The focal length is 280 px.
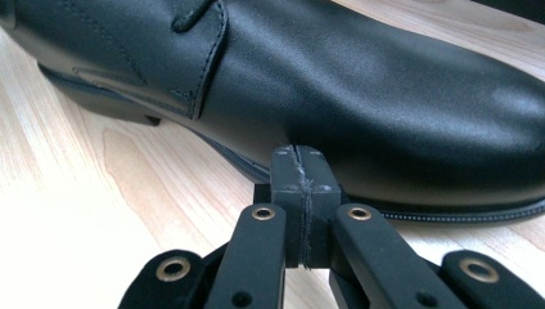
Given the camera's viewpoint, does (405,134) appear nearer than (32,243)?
Yes

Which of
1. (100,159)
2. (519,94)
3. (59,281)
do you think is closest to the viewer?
(519,94)

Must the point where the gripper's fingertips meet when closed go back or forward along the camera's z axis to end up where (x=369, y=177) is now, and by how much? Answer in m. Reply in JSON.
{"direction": "back", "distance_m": 0.018}

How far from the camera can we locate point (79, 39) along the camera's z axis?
0.375 ft

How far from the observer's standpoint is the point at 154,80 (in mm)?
111

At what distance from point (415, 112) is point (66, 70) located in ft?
0.551

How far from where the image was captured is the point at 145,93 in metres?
0.122

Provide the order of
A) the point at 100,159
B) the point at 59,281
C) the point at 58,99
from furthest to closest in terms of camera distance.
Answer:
the point at 58,99
the point at 100,159
the point at 59,281

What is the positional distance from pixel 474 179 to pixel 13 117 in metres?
0.289

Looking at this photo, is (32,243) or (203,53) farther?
(32,243)

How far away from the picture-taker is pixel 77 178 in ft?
0.565

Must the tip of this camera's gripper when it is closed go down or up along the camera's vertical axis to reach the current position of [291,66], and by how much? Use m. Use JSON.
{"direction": "up", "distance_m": 0.035}

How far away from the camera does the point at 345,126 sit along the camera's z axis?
90mm

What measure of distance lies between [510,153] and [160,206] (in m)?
0.152

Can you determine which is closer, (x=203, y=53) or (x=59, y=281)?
(x=203, y=53)

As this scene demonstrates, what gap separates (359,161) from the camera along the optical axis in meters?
0.093

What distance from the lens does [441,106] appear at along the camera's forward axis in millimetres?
85

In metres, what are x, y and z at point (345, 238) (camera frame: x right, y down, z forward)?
(0.017, 0.020, 0.065)

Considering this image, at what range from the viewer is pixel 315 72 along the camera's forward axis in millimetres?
91

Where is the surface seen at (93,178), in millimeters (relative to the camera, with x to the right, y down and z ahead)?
(-109, 15, 170)

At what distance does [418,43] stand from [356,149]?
44 millimetres

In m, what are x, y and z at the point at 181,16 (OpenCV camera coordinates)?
(-0.031, -0.048, 0.097)

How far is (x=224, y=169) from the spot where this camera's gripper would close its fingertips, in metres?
0.056

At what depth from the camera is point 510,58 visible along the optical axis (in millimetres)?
154

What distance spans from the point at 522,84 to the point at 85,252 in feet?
0.663

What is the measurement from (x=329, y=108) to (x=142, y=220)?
0.119m

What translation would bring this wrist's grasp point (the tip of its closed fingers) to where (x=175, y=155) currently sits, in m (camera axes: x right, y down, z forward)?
(-0.066, -0.006, 0.054)
